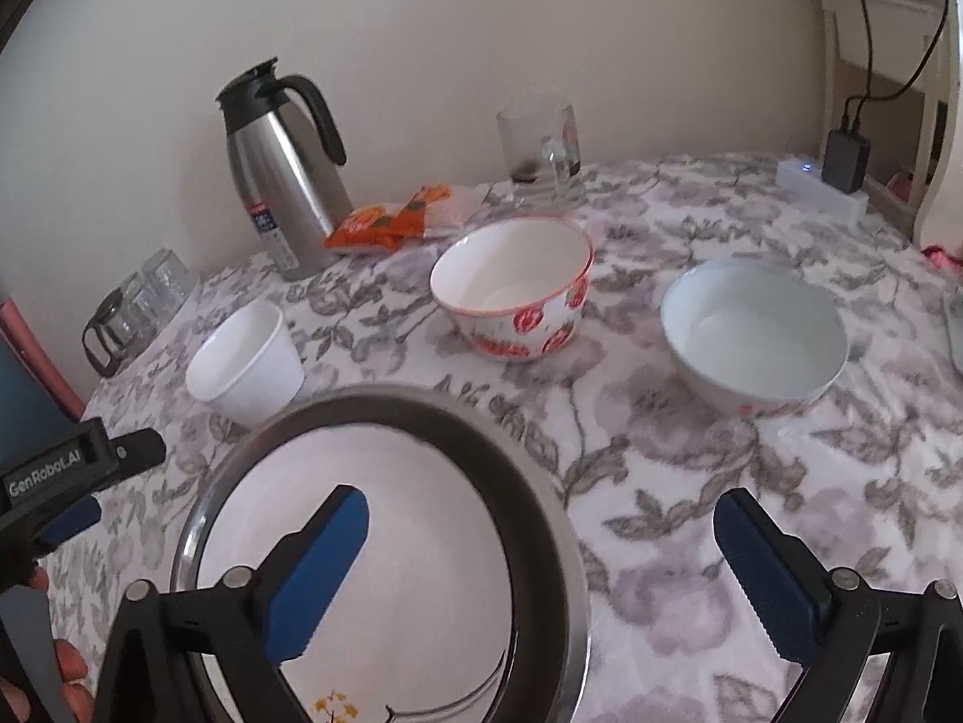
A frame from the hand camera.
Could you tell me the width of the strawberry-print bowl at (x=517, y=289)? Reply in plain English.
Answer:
The physical width of the strawberry-print bowl at (x=517, y=289) comes out to 11.0 cm.
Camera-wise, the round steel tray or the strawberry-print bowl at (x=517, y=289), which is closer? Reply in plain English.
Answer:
Between the round steel tray and the strawberry-print bowl at (x=517, y=289), the one that comes first in depth is the round steel tray.
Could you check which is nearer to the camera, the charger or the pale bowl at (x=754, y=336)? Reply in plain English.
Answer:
Checking the charger against the pale bowl at (x=754, y=336), the one with less depth is the pale bowl.
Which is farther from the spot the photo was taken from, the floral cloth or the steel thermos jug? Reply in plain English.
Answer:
Seen from the camera, of the floral cloth and the steel thermos jug the further one is the steel thermos jug.
